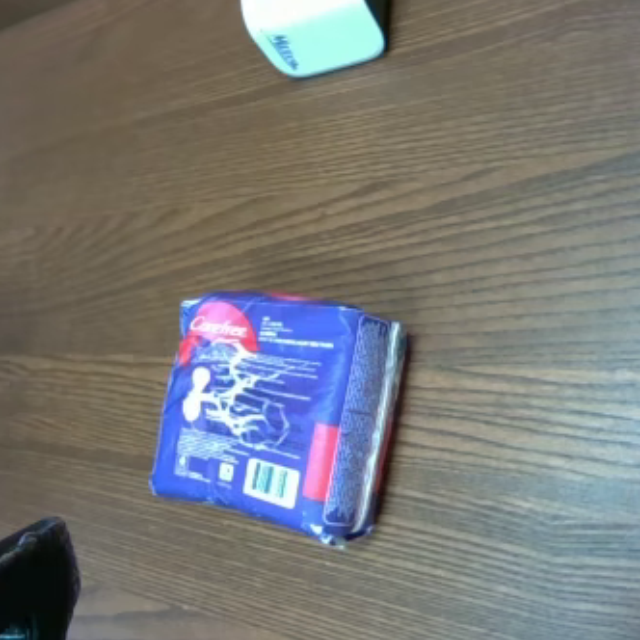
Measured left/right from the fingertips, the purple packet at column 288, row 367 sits 0.047 meters left.
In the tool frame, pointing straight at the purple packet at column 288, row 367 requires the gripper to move down.
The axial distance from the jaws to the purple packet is 0.223 meters.
